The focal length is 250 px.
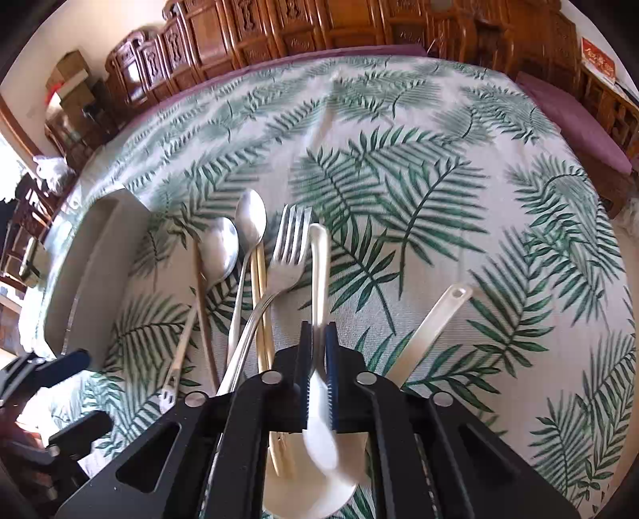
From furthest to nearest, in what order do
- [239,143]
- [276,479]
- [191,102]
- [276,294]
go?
1. [191,102]
2. [239,143]
3. [276,294]
4. [276,479]

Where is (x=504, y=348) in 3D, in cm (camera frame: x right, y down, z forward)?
(11.6, 4.9, 11.5)

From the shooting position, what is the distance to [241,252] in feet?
0.607

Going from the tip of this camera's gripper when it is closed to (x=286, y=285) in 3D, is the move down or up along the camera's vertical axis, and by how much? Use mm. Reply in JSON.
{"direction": "up", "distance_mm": 26}

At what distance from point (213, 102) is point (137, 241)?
1.163ft

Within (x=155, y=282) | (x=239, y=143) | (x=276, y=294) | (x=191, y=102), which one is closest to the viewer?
(x=276, y=294)

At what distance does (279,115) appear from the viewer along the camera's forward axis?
0.918 feet

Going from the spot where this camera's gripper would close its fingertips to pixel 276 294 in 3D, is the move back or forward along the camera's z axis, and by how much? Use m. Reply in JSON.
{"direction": "forward", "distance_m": 0.033}

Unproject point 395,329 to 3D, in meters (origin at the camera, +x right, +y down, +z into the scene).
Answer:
(0.046, 0.035, 0.138)

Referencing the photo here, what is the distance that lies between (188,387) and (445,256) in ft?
0.670

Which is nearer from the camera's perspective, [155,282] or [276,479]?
[276,479]

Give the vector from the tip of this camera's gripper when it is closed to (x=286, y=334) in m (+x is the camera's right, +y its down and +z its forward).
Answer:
(-0.021, 0.004, 0.022)

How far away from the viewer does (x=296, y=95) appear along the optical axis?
30.4cm

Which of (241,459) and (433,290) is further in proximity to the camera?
(433,290)

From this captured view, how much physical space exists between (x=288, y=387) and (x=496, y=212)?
0.630ft

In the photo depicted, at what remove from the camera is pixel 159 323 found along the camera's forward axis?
0.576 feet

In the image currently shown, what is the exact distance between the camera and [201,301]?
0.568ft

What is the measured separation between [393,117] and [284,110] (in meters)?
0.151

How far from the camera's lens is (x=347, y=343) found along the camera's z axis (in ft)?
0.463

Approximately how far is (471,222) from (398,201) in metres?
0.059

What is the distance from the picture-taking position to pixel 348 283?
15.8 cm

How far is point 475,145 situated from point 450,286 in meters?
0.165

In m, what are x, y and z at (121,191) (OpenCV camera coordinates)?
(-0.217, -0.087, 0.197)

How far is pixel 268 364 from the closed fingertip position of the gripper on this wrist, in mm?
40

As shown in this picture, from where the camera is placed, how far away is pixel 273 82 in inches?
14.19

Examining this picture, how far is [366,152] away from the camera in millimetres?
210

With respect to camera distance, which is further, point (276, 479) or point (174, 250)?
point (174, 250)
